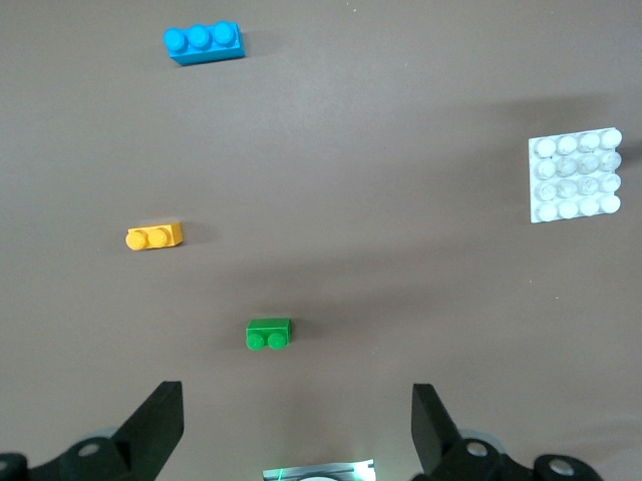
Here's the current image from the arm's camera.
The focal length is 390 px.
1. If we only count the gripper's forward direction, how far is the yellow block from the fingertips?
0.378 m ahead.
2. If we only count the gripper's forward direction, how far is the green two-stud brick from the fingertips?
0.405 m ahead.
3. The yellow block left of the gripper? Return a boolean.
true
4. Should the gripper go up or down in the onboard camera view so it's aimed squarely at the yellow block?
Should be up.
